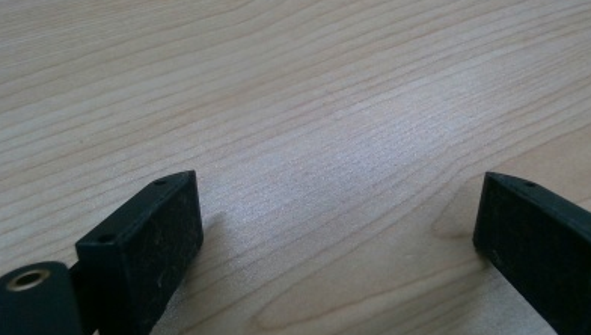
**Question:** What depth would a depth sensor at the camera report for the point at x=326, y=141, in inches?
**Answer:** 4.7 inches

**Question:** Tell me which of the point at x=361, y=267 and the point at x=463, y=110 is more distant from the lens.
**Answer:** The point at x=463, y=110

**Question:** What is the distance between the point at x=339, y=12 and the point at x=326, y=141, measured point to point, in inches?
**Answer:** 2.8 inches

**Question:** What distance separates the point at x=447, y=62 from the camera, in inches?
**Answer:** 5.3 inches

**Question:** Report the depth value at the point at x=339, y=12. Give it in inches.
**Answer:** 6.0 inches

